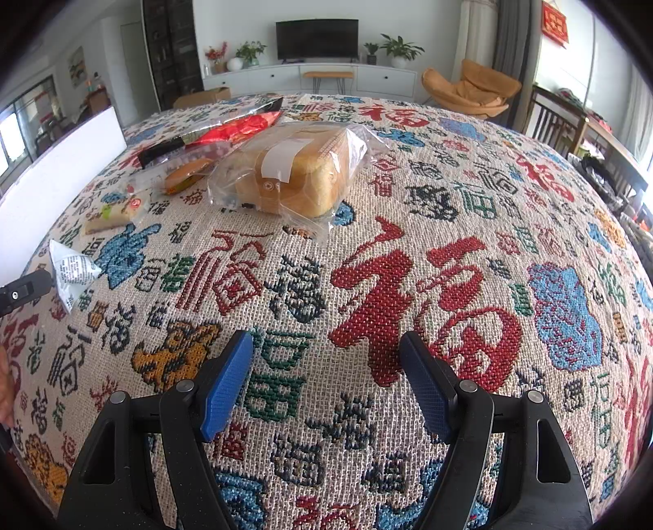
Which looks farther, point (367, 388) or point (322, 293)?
point (322, 293)

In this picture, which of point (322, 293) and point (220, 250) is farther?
point (220, 250)

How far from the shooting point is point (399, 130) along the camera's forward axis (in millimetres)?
294

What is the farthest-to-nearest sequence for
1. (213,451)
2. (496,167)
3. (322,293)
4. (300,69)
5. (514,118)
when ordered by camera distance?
1. (300,69)
2. (514,118)
3. (496,167)
4. (322,293)
5. (213,451)

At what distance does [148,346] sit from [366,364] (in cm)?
11.8

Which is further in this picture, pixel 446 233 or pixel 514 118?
pixel 514 118

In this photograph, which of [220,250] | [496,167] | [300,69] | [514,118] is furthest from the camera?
[300,69]

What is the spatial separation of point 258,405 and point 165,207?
19.2cm

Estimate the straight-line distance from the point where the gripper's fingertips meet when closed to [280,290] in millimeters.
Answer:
36

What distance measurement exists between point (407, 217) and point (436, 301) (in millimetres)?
72

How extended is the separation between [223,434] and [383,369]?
0.079 m

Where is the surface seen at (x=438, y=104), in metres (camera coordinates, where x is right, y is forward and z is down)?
(0.815, 1.368, -1.172)

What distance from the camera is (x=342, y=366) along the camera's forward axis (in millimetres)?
110

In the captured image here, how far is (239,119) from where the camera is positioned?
0.258 meters

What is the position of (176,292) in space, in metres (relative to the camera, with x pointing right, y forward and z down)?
(-0.090, 0.135, 0.014)

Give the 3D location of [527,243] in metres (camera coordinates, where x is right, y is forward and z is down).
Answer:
(0.172, 0.161, -0.023)

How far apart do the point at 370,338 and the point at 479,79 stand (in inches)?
94.80

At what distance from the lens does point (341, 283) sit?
0.140 meters

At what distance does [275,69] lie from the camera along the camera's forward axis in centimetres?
196.5

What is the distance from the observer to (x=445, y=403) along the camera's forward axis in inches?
2.49

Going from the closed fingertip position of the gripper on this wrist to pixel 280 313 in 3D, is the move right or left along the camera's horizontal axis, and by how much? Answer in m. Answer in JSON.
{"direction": "left", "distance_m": 0.023}

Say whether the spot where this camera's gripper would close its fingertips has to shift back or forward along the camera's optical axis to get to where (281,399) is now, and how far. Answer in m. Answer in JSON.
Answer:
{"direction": "back", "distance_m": 0.030}

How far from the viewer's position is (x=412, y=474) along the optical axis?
76mm

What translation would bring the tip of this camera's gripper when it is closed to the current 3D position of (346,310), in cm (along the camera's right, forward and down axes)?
(1.1, 0.0, -1.6)

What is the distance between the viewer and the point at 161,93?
2147 millimetres

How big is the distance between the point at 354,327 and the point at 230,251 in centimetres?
9.2

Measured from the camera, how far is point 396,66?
1831 millimetres
